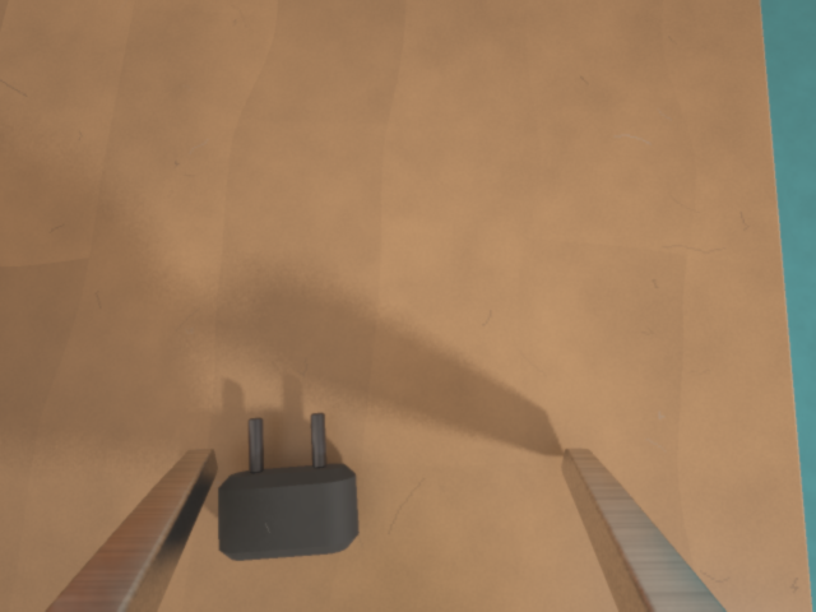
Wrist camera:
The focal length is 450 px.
- Side of the charger located at (287, 504) with respect to the end effector: left or right?
= left
- How far must you still advance to be level with the spot at (194, 399), in inches? Number only.
= 0.8
- Move the jaws to point at the spot at (496, 79): how far each way, in inches?
= right 1.5 and up 4.0
